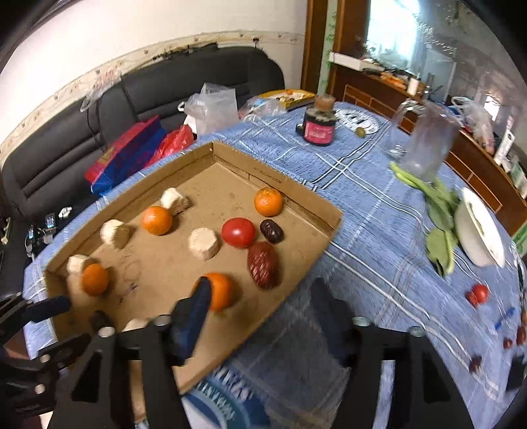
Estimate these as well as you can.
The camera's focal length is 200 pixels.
Along the horizontal axis of the image, is the red tomato at [238, 231] left or right of the shallow cardboard tray at [154, 271]? Right.
Does the red tomato at [238, 231] span less than 0.064 metres in width? Yes.
